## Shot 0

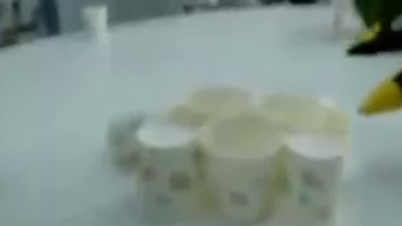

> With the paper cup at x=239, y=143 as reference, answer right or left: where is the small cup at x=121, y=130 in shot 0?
Left.
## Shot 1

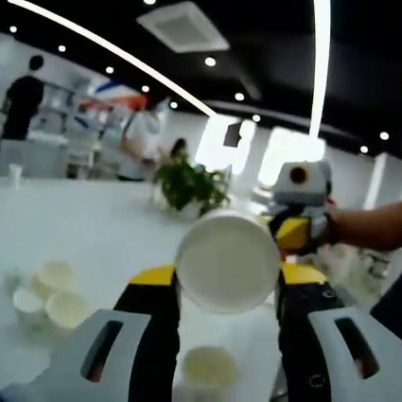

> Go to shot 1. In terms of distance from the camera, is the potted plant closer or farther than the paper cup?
Farther.
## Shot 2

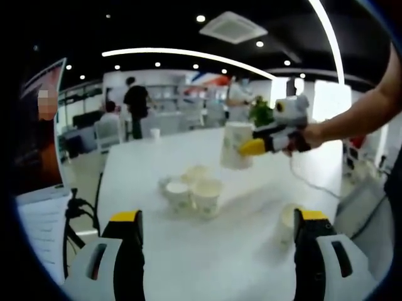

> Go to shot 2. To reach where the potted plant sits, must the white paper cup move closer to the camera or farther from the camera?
Farther.
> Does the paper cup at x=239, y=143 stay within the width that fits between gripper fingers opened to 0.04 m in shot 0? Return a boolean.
False
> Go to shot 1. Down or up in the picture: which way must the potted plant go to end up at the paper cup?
Down.
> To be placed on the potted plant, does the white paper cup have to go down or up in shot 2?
Up.
